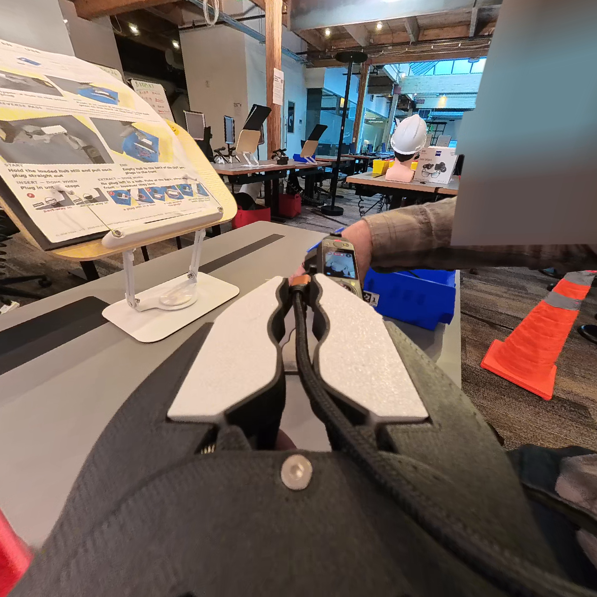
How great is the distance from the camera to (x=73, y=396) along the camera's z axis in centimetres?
32.6

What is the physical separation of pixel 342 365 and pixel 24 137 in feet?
1.633

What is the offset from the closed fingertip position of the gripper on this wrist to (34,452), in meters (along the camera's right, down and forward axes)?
(-0.284, 0.176, 0.126)

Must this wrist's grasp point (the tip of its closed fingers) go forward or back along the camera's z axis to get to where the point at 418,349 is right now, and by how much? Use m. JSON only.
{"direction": "back", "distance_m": 0.061}

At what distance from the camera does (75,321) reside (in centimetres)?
45.4

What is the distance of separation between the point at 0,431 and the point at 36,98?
0.439m

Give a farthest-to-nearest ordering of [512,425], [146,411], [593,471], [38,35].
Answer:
[38,35] > [512,425] > [593,471] > [146,411]

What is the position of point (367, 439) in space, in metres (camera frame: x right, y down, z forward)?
(0.016, 0.032, 0.057)

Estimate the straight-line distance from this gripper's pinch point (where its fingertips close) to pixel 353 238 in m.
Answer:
0.199

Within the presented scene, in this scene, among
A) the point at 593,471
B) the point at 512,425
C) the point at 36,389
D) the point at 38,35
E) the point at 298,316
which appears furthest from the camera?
the point at 38,35

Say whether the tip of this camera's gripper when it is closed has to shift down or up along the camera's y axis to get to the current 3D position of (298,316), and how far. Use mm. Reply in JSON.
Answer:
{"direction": "down", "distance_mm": 18}

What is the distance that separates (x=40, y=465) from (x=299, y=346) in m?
0.348

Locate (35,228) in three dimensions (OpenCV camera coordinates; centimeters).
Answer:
(-31.3, -8.3, 29.8)

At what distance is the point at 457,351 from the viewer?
434mm

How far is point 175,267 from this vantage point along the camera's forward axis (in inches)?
25.73

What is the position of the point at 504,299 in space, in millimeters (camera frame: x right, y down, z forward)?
(1658, 6, 2019)

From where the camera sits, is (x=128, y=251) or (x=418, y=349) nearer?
(x=418, y=349)

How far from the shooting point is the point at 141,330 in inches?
17.11

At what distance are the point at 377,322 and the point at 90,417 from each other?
1.238ft

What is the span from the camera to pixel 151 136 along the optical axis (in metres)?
0.456

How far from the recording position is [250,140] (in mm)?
2633

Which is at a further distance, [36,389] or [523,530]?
[36,389]

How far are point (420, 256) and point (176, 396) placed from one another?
13.98 inches

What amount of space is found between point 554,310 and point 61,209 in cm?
167.5

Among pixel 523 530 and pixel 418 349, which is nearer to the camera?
pixel 523 530

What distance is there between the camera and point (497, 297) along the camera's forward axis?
2043mm

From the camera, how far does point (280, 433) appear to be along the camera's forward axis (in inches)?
11.70
